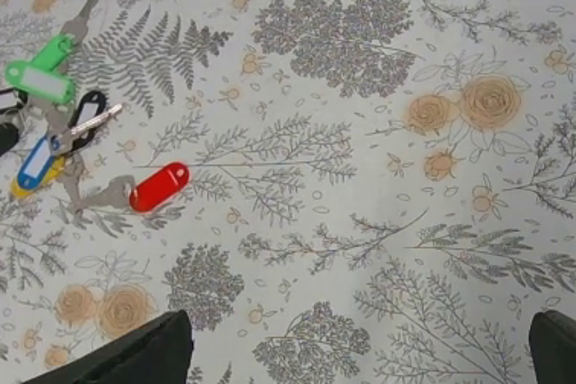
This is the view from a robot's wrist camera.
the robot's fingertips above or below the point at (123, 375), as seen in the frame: above
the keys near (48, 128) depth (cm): 46.4
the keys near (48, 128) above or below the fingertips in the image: above
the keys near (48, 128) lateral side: left
